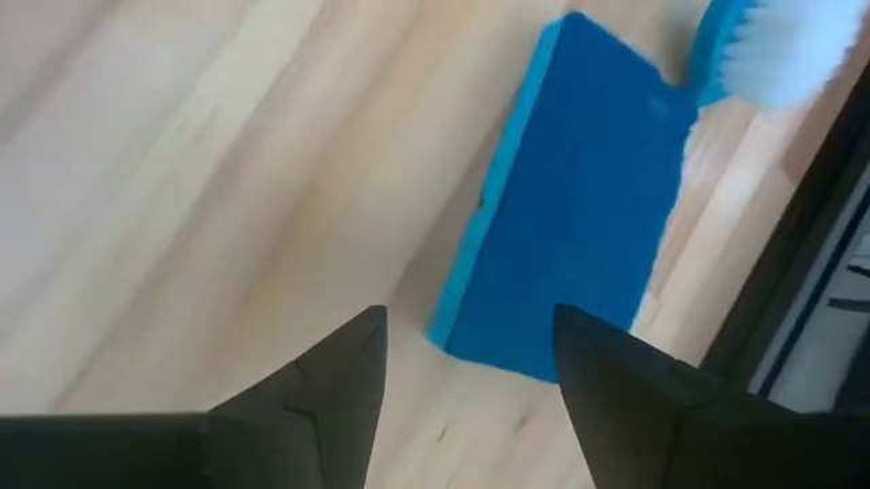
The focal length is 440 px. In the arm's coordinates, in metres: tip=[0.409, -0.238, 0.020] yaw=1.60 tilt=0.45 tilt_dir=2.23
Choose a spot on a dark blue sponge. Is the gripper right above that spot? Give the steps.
Dark blue sponge: at (566, 226)
Going straight down, the gripper lands at: (447, 308)
Gap right in the image ≈ 0.037 m
Gap up in the image ≈ 0.023 m
Image right, in the arm's axes = (cos(yaw), sin(yaw)) = (cos(1.60), sin(1.60)) = (-0.029, 1.000)
Image up, in the arm's axes = (-sin(yaw), cos(yaw)) = (-1.000, -0.029)
Move = gap right · image right + gap up · image up = 0.037 · (-0.029, 1.000) + 0.023 · (-1.000, -0.029) = (-0.024, 0.036) m
Target = tip + move = (0.409, -0.238) + (-0.024, 0.036) = (0.385, -0.202) m
Length of the move = √((-0.024)² + 0.036²) = 0.043 m
Lined up (within 0.02 m)? 0.043 ≥ 0.02, so no
